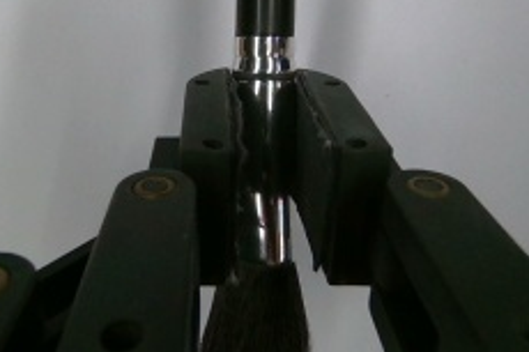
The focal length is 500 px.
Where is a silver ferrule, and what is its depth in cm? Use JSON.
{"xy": [261, 58], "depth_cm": 9.0}
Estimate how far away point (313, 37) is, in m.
0.149
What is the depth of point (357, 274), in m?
0.081
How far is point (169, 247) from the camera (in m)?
0.061
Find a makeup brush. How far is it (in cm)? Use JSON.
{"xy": [256, 348], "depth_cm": 8.7}
